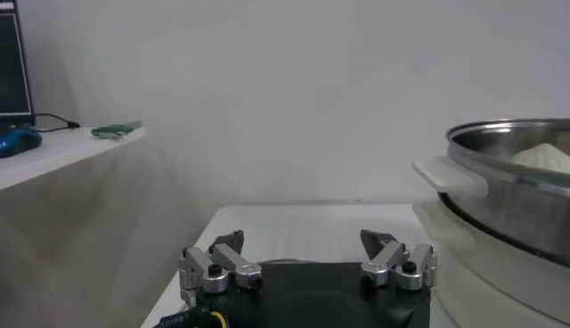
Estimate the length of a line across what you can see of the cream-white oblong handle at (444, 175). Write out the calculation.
Actual size ≈ 8.0 cm
Endpoints: (420, 161), (483, 197)
Size in the image = √((483 − 420)² + (197 − 161)²) = 73 px
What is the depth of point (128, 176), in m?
0.73
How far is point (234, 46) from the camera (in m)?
0.62
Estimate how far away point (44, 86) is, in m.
0.69
